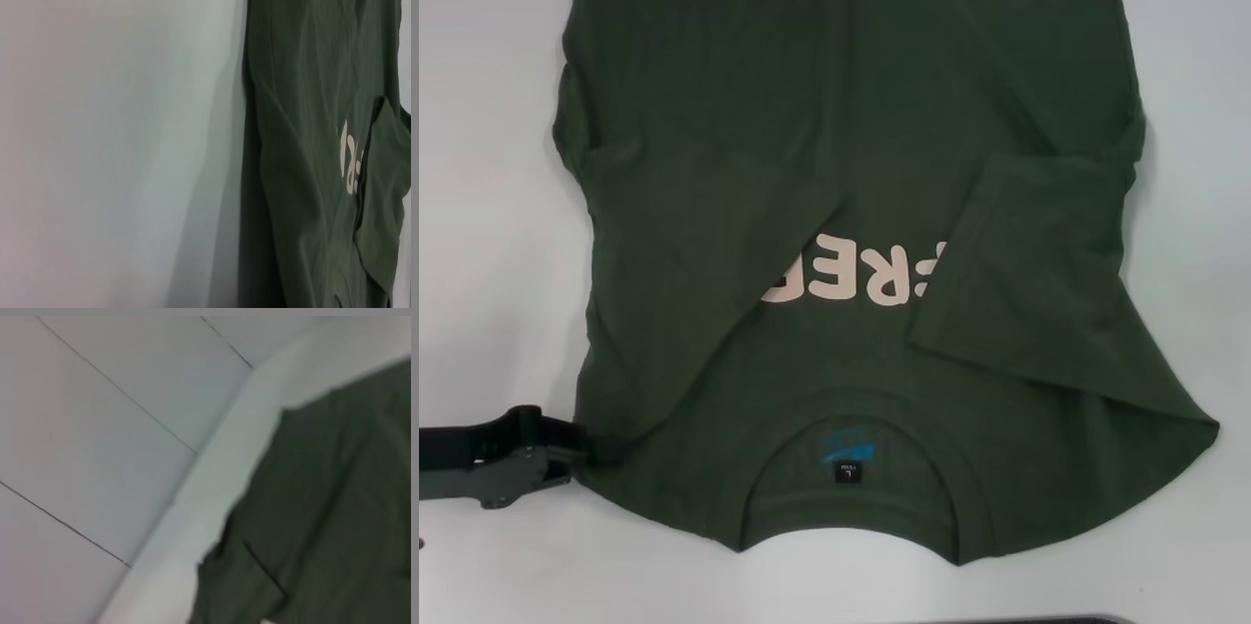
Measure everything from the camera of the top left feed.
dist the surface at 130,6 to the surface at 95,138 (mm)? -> 43
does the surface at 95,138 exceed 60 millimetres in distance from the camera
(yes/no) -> Yes.
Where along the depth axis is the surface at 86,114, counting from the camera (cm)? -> 11.2
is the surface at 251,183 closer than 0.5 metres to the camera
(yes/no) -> Yes.
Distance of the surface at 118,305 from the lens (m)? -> 0.122
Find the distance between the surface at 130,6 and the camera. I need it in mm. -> 126
